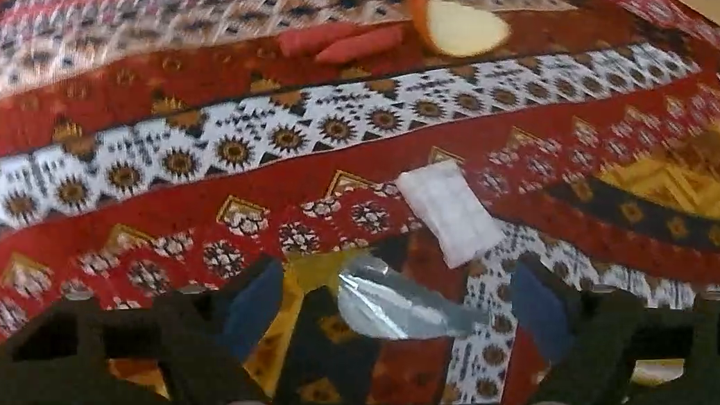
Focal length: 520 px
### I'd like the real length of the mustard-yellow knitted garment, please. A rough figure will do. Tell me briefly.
I can't tell, because I don't see any mustard-yellow knitted garment.

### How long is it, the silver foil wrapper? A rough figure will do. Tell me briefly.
About 5 cm, I think.

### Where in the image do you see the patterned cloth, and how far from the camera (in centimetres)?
(163, 146), 20 cm

